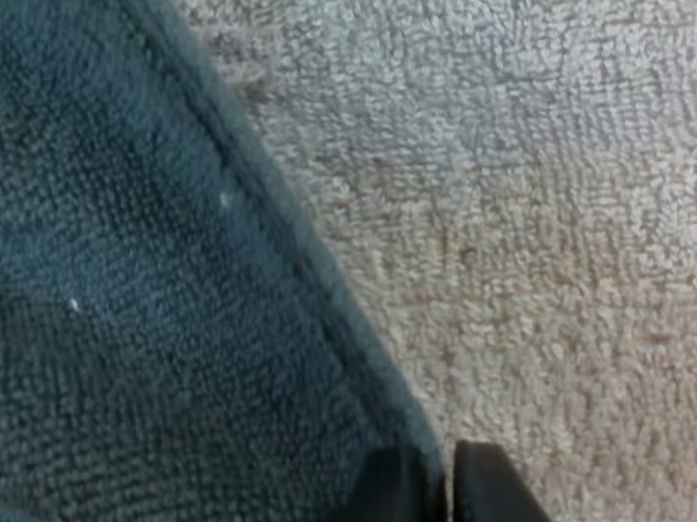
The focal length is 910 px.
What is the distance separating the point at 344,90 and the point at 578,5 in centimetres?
4.5

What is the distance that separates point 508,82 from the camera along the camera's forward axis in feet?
0.535

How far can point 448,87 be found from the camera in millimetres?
163

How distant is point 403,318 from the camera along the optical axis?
0.171 metres

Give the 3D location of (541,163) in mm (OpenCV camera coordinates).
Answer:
(35, -18, 165)

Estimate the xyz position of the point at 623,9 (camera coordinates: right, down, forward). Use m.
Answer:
(0.049, -0.045, 0.163)

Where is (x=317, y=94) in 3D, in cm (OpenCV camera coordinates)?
(-0.6, -3.0, 16.4)

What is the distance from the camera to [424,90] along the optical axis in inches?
6.44

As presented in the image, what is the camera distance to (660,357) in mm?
168

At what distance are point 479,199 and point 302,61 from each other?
4.0 centimetres

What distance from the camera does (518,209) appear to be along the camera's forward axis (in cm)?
16.6

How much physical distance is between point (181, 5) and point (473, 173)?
6.0 centimetres

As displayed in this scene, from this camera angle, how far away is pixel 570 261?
166 mm

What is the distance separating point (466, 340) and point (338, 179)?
3.8 centimetres

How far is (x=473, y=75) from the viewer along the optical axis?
0.535ft

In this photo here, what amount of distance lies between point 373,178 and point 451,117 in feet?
0.059

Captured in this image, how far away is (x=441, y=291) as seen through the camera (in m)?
0.168
